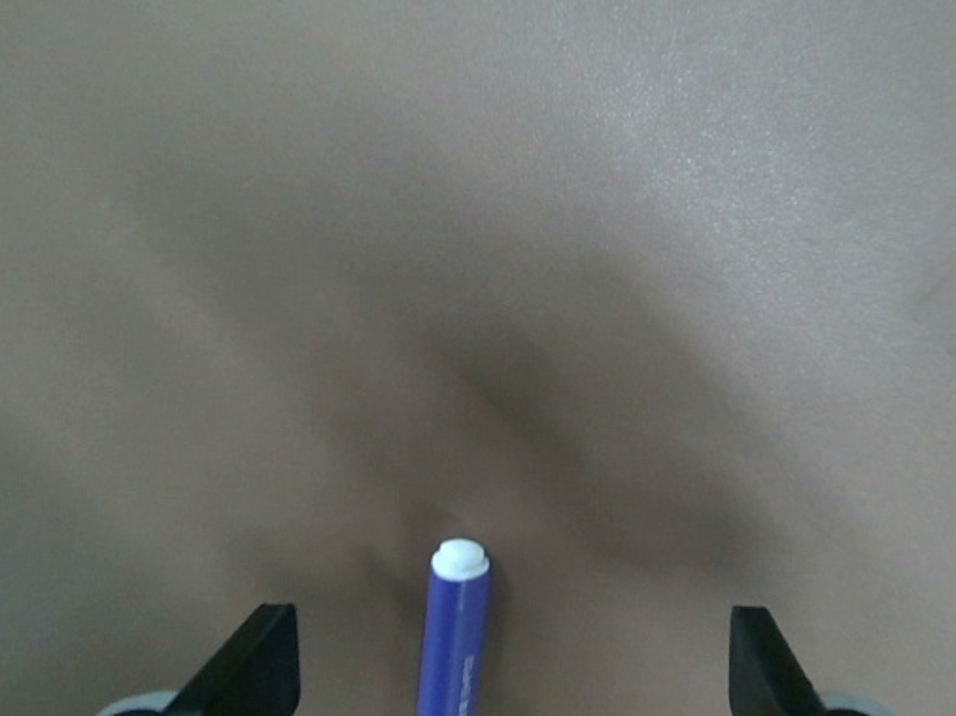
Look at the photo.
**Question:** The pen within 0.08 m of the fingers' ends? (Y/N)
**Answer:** Y

